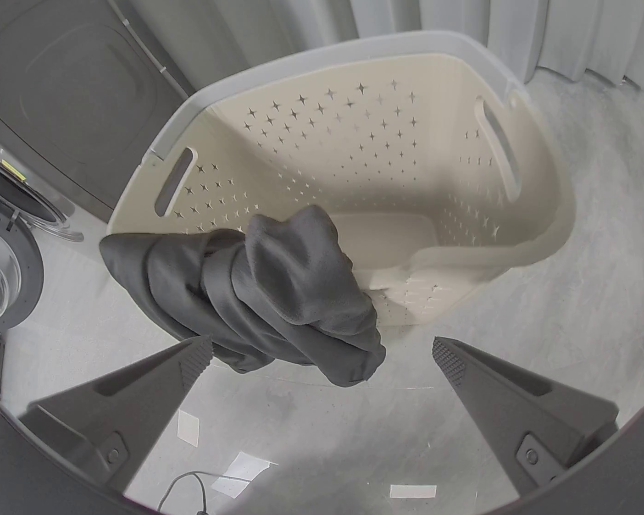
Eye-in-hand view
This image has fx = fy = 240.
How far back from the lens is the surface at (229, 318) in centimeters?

16.6 cm

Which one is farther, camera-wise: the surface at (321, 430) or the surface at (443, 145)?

the surface at (321, 430)

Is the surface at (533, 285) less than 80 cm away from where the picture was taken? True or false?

true

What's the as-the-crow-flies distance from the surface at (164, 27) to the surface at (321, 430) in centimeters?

102.5 cm

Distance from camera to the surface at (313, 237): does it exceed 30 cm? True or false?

false

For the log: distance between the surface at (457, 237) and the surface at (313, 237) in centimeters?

26.9 cm

